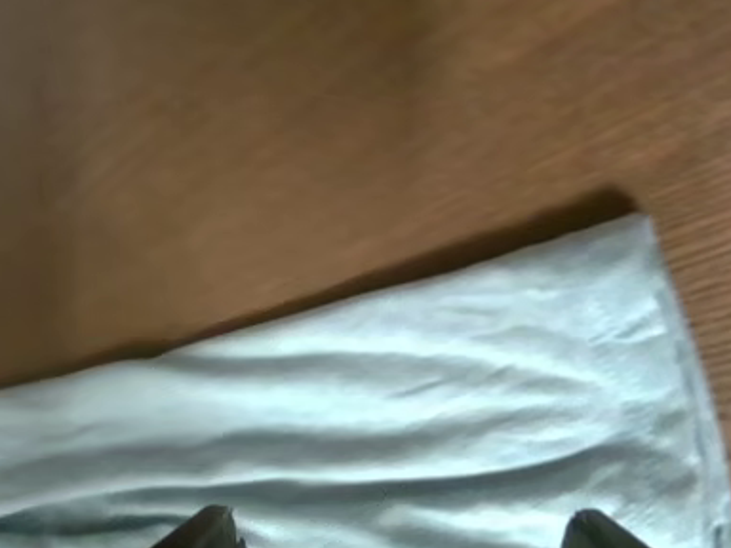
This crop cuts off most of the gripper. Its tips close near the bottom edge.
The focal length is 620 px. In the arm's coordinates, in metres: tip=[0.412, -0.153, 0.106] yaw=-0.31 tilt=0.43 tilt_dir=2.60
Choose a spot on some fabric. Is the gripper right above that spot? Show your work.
Fabric: pixel (402, 425)
Where the gripper would land: (550, 316)
Gap right in the image ≈ -0.051 m
Gap up in the image ≈ -0.051 m
Image right, in the arm's axes = (cos(yaw), sin(yaw)) = (cos(-0.31), sin(-0.31)) = (0.952, -0.305)
Image up, in the arm's axes = (-sin(yaw), cos(yaw)) = (0.305, 0.952)
Move = gap right * image right + gap up * image up = -0.051 * (0.952, -0.305) + (-0.051) * (0.305, 0.952) = (-0.064, -0.033) m
Target = tip + move = (0.412, -0.153) + (-0.064, -0.033) = (0.348, -0.186) m
Length of the move = sqrt((-0.064)^2 + (-0.033)^2) = 0.072 m
Lined up (within 0.02 m)? 0.072 >= 0.02, so no
